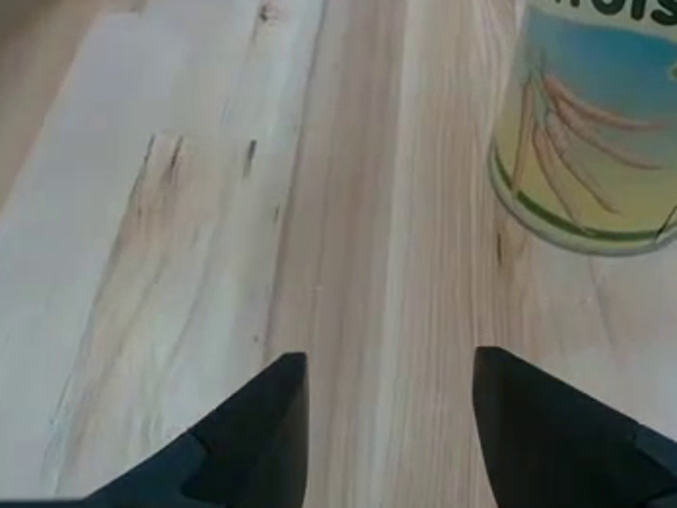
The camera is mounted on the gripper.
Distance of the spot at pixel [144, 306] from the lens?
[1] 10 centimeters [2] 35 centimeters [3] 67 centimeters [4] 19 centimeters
[4] 19 centimeters
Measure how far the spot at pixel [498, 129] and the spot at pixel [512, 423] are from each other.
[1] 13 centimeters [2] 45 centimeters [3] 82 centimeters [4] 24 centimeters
[1] 13 centimeters
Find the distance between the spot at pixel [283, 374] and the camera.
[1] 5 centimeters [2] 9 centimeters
[2] 9 centimeters
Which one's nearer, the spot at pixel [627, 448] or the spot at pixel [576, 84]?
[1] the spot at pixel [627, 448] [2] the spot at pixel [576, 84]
[1] the spot at pixel [627, 448]
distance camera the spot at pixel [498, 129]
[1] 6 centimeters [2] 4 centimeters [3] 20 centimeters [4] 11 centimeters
[3] 20 centimeters
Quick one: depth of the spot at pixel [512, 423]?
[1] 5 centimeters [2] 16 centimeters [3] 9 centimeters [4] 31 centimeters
[3] 9 centimeters
